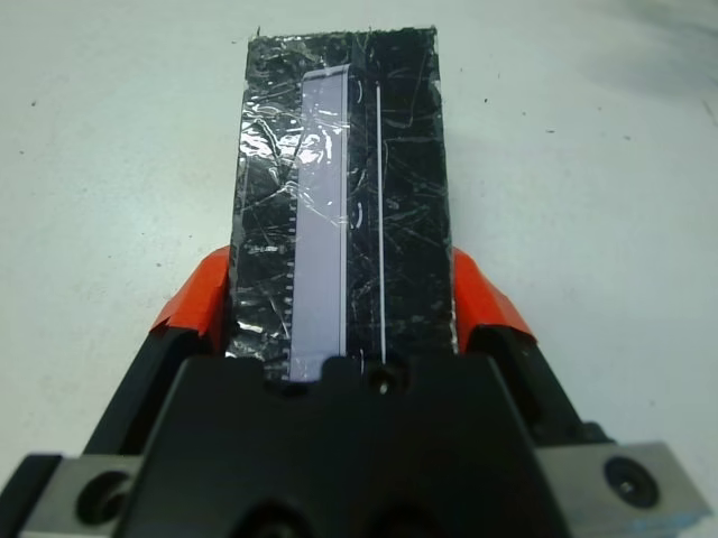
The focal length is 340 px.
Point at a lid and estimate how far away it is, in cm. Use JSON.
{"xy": [337, 181], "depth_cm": 10.6}
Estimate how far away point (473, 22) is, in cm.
19.7
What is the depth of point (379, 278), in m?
0.098
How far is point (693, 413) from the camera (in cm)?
13.4
